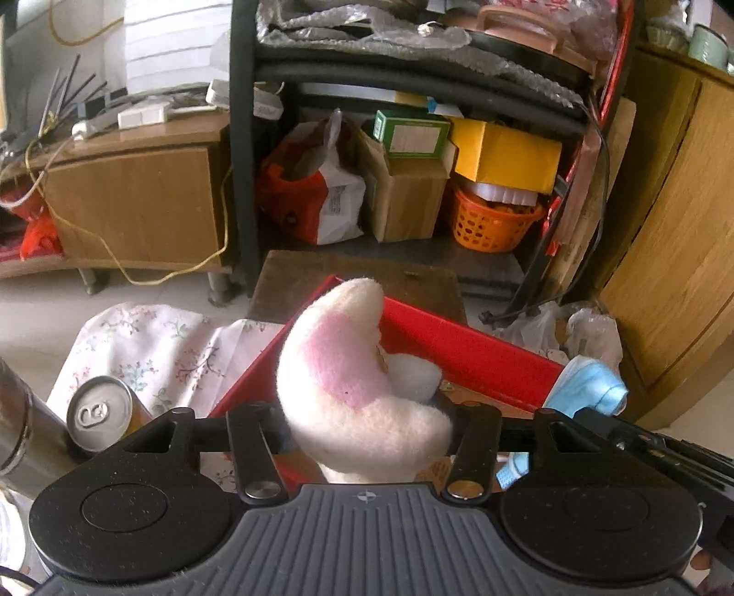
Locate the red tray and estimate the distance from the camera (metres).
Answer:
(481,348), 0.303 metres

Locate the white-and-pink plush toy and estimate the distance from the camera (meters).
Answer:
(353, 380), 0.087 meters

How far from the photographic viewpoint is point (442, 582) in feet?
0.126

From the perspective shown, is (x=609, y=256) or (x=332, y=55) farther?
(x=609, y=256)

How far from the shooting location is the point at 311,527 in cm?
5.1

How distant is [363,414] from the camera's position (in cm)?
8.4

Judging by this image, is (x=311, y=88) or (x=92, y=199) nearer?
(x=92, y=199)

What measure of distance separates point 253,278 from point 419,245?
1.113 feet

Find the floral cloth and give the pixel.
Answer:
(151,339)

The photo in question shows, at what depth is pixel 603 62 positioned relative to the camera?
32.8 cm

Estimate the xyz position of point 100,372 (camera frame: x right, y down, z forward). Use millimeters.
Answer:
(-274, 64, 273)

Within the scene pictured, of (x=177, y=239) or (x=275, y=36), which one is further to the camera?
(x=177, y=239)

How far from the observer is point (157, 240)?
0.537m

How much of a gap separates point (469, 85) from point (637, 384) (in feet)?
2.123

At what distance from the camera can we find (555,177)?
54.8 centimetres

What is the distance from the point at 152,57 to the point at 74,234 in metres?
0.450

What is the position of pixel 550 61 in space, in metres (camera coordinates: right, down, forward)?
(0.257, -0.347, 0.331)

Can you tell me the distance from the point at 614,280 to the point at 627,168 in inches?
10.60

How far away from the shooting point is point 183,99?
482 millimetres

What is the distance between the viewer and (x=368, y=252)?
659 mm
